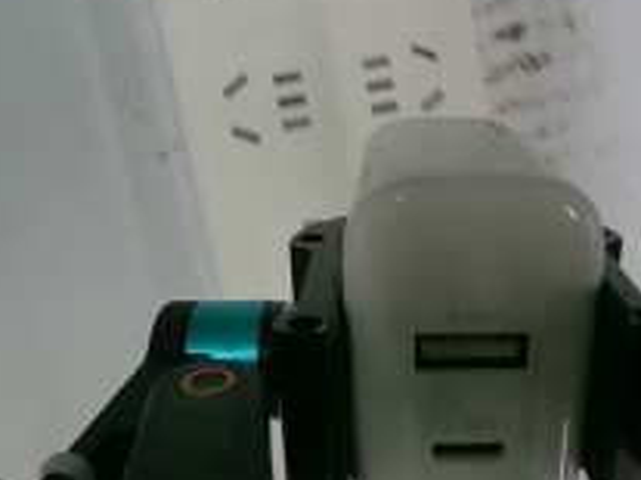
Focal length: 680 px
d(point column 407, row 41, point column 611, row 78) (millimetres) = 82
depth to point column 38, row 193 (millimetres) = 217
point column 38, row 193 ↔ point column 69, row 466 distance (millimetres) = 162
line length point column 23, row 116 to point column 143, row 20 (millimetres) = 47
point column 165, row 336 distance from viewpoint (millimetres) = 91
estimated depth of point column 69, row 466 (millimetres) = 72
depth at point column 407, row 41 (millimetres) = 192
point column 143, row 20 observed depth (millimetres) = 216
